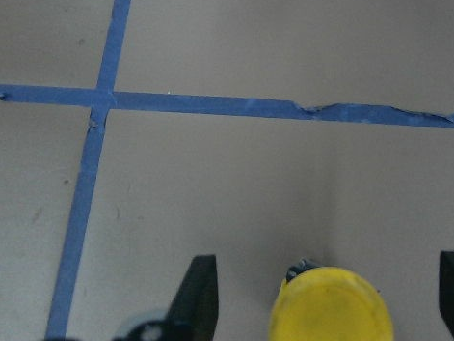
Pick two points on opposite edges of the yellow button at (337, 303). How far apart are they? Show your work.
Physical size ~ 4.4 cm
Opposite edges: (275, 303), (385, 303)
Size in the image = 385 - 275 = 110 px
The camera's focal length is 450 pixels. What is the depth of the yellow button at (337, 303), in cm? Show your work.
Depth = focal length * physical size / size in the image = 450 * 4.4 / 110 = 18.0 cm
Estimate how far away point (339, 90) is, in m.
0.237
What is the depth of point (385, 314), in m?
0.177
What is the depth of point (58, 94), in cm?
24.8
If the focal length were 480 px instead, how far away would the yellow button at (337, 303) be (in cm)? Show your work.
Depth = focal length * physical size / size in the image = 480 * 4.4 / 110 = 19.2 cm
